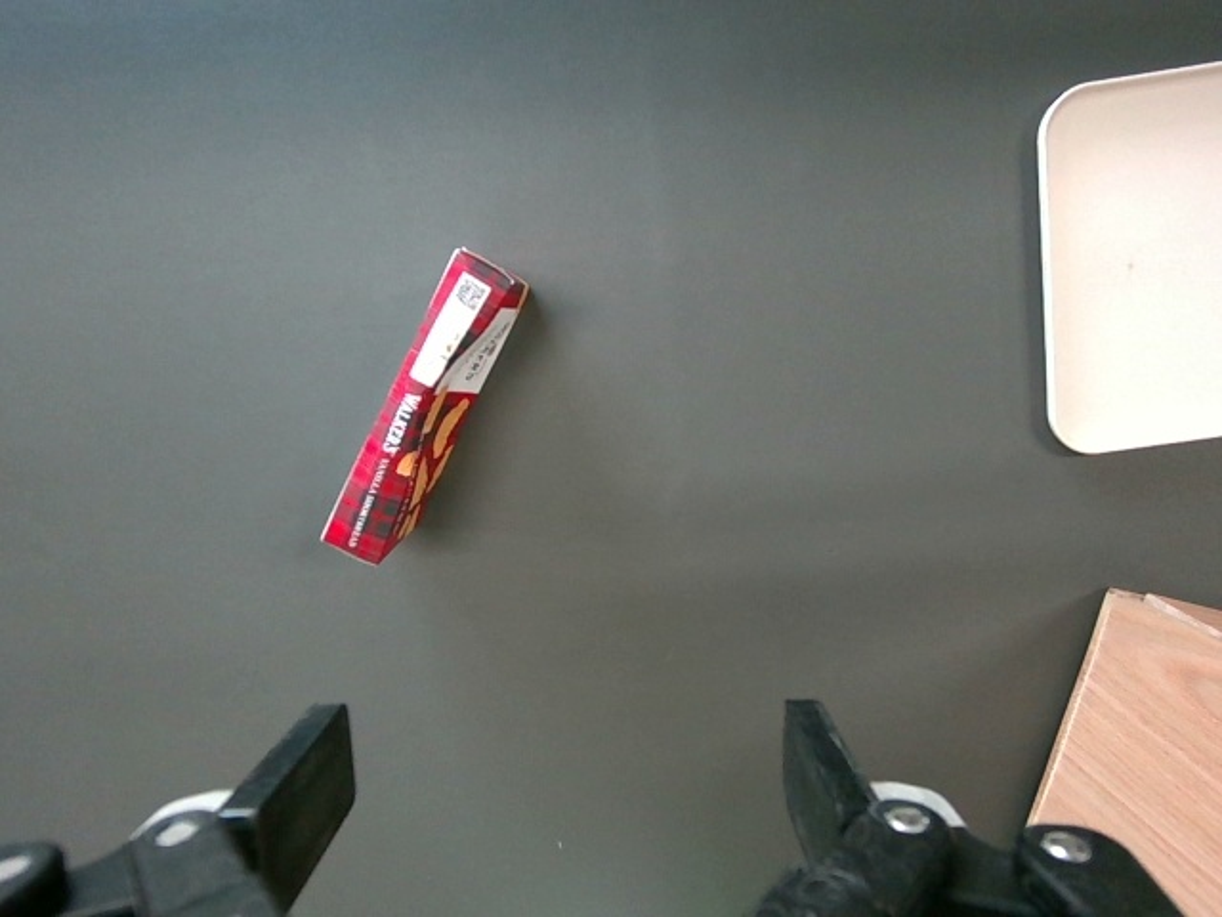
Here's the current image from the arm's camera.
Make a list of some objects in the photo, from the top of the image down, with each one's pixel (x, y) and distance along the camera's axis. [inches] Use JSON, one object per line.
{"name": "white plastic tray", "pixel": [1131, 169], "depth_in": 20.9}
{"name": "red shortbread box", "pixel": [474, 306], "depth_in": 17.7}

